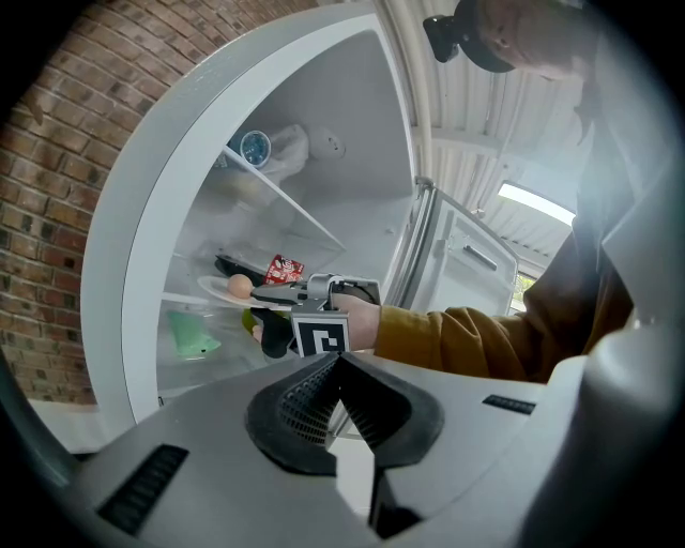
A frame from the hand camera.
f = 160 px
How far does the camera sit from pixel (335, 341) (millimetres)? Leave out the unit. 132
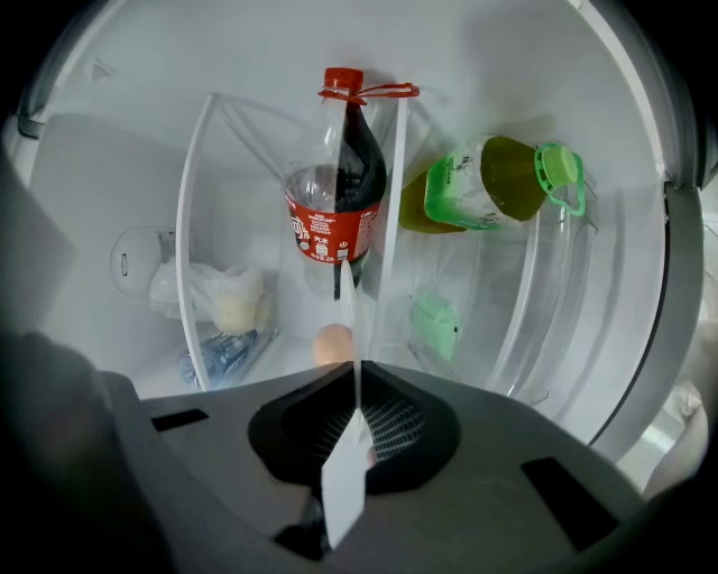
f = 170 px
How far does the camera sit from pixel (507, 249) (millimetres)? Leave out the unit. 317
